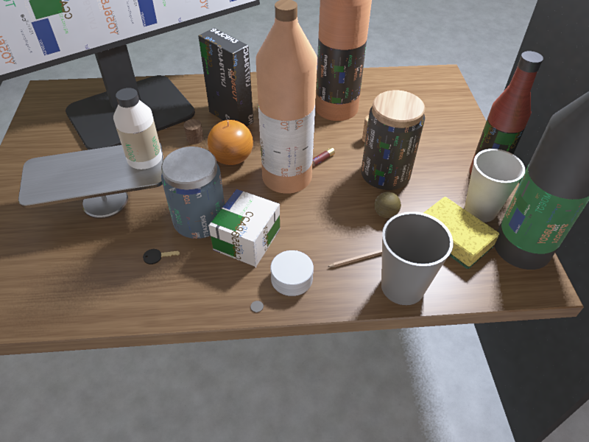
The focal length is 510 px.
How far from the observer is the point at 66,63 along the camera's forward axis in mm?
2376

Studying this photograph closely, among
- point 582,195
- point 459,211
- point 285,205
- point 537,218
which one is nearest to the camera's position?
point 582,195

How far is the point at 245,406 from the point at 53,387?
0.515 metres

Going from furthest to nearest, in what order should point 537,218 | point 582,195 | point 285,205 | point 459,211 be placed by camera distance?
point 285,205, point 459,211, point 537,218, point 582,195

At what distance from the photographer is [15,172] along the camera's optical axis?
0.907 m

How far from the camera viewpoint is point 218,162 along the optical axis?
3.045ft

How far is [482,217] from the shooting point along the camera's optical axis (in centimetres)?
82.8

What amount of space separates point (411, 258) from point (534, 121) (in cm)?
56.0

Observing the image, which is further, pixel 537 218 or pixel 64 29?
pixel 64 29

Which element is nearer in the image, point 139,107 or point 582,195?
point 582,195

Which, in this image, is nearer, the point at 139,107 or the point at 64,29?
the point at 139,107

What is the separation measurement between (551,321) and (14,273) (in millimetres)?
1020

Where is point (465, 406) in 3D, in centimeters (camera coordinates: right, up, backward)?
(44.6, -48.2, -132.7)

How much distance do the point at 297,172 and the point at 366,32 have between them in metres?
0.281

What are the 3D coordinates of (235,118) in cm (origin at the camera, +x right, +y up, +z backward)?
(-11.1, 19.5, -96.9)

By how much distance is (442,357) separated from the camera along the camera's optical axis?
1417 millimetres

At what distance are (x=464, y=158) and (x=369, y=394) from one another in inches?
28.07

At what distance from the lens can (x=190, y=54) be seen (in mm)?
2438

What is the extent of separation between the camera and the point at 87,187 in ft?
2.556

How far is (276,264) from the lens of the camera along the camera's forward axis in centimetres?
74.2

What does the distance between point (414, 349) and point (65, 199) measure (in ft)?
3.387

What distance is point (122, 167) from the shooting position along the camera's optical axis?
31.84 inches

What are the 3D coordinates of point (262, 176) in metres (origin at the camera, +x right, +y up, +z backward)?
(-0.056, 0.078, -0.897)
